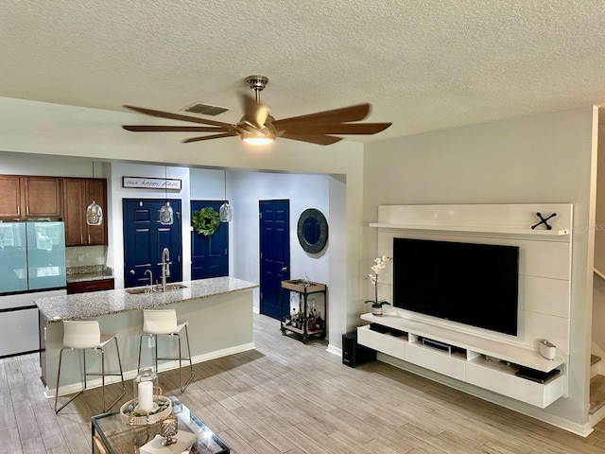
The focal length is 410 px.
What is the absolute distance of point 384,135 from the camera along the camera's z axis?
457 centimetres

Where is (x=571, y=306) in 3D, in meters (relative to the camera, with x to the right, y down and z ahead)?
(2.20, 0.65, 3.37)

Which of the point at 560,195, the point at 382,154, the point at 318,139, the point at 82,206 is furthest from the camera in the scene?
the point at 82,206

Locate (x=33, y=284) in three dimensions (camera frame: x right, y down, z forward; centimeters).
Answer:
(-347, 74, 530)

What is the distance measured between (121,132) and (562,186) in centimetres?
371

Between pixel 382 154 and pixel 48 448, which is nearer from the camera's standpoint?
pixel 48 448

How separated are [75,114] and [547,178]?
3.93 meters

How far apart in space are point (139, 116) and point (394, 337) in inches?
131

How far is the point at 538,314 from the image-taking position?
11.6 feet

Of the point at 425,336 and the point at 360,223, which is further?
the point at 360,223

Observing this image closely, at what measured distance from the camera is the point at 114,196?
609 cm

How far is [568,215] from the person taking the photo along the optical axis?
334 cm

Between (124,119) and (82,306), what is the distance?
2.04 m

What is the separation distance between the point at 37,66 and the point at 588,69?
3.18m

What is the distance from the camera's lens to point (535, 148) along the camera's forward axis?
3.57 meters

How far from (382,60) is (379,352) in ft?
11.9

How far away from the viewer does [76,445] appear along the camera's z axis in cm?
324

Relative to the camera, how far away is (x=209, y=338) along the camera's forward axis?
5141 mm

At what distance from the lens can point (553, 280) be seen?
3439mm

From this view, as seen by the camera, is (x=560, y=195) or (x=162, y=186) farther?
(x=162, y=186)

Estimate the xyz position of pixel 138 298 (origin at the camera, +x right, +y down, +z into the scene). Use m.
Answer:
(-1.83, 0.80, 4.59)

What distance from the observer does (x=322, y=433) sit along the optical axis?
3412mm

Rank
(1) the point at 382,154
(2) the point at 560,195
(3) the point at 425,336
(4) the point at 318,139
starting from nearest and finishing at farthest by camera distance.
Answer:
(4) the point at 318,139 → (2) the point at 560,195 → (3) the point at 425,336 → (1) the point at 382,154
